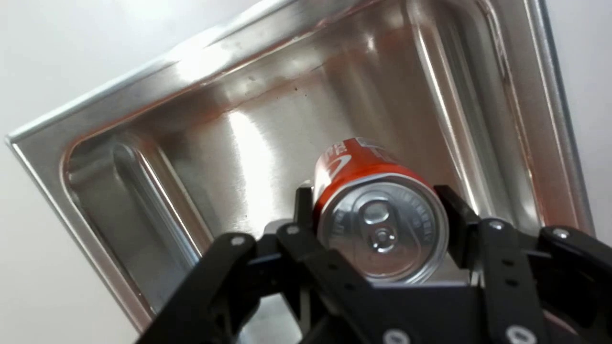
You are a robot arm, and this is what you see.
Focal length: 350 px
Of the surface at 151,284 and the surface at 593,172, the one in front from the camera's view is the surface at 593,172.
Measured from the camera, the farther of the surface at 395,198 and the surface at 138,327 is the surface at 138,327.
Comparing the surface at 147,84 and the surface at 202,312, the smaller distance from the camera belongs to the surface at 202,312.
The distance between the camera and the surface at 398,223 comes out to 141 millimetres.
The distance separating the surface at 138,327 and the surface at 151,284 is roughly 50 millimetres.
